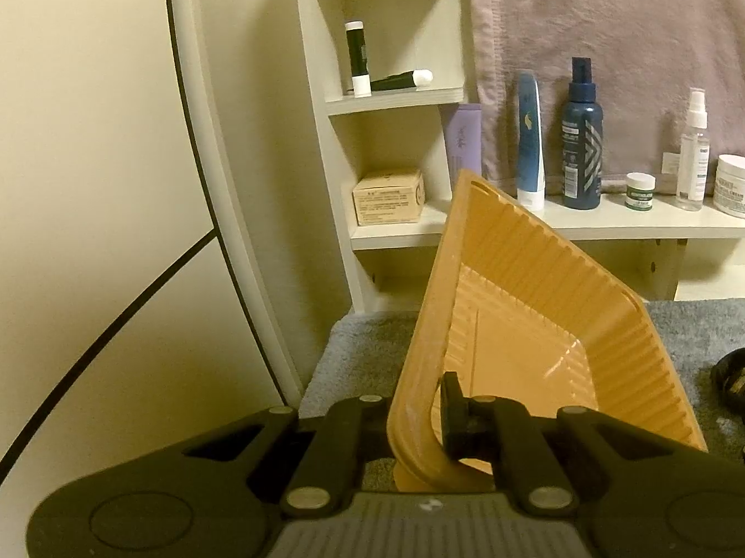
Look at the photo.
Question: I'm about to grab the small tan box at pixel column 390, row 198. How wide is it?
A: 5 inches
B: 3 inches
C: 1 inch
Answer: B

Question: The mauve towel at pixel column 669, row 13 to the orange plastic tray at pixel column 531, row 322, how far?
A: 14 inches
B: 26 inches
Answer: A

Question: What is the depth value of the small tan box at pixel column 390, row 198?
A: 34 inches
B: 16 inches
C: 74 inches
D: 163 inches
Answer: B

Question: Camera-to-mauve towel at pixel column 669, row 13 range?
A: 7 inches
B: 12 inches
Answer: B

